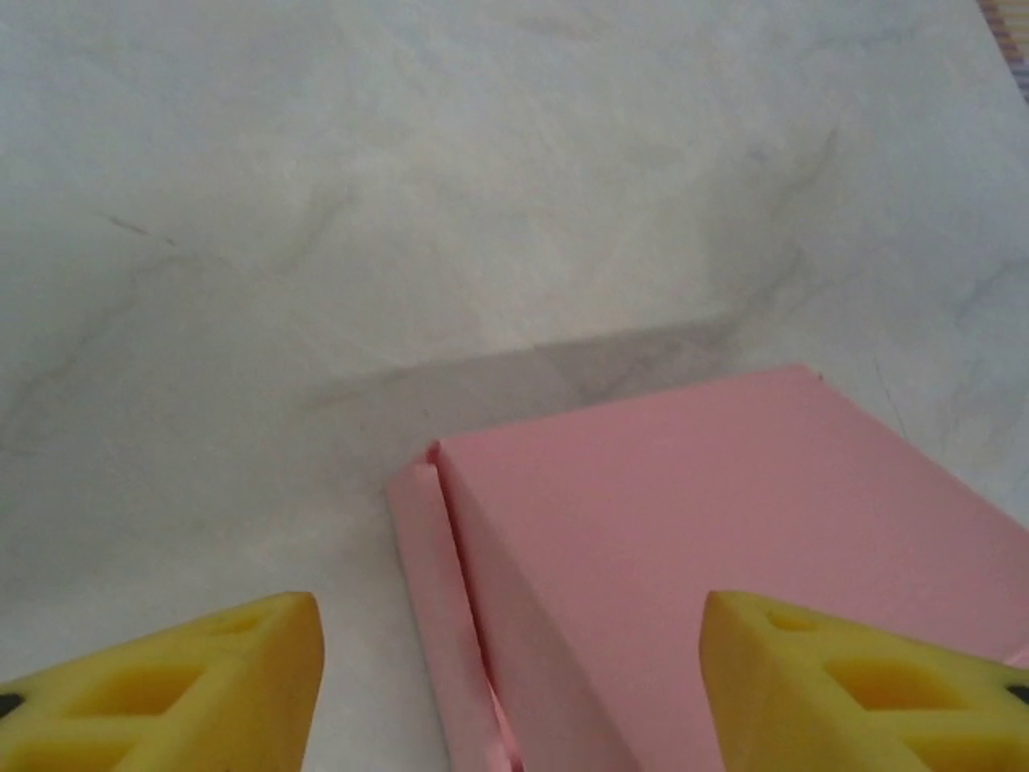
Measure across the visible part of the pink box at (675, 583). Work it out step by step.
True size ~ 16.9 cm
Opposite edges: (422, 638), (1004, 514)
Size in the image = sqrt((1004 - 422)**2 + (638 - 514)**2) = 595 px
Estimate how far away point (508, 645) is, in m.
0.141
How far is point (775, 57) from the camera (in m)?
0.342
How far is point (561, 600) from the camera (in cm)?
12.9
